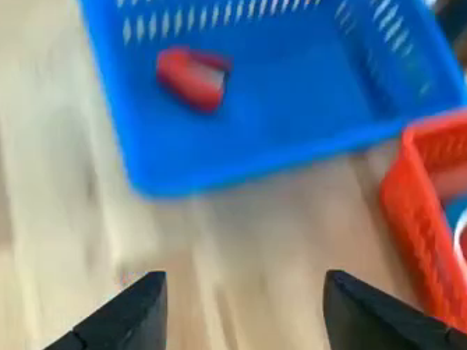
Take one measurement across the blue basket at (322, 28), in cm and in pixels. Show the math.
Physical size ≈ 14.8 cm
Edge pixels: (104, 85), (420, 0)
Size in the image = √((420 - 104)² + (85 - 0)²) = 327 px
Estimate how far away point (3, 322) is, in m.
0.206
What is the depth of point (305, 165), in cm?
24.2
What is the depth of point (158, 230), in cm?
22.5
